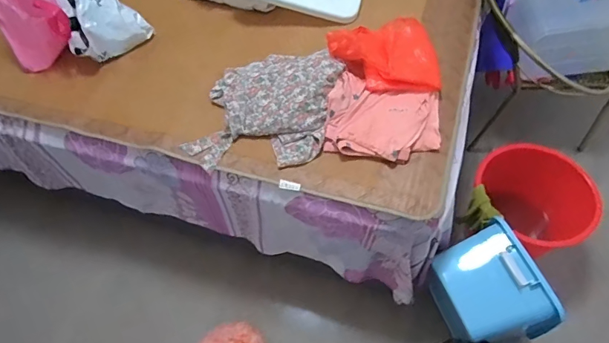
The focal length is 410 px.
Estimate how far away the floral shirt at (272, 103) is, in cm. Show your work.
Edge pixels: (180, 146), (322, 145)
Actual span ≈ 34.9 cm
Apparent span = √((322 - 180)² + (146 - 145)²) = 142 px
Distance from the camera = focal length × actual span / apparent span = 410 × 34.9 / 142 = 100.8 cm
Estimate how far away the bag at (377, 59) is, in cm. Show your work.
Edge pixels: (330, 54), (436, 54)
Actual span ≈ 27.4 cm
Apparent span = 436 - 330 = 106 px
Distance from the camera = focal length × actual span / apparent span = 410 × 27.4 / 106 = 106.0 cm
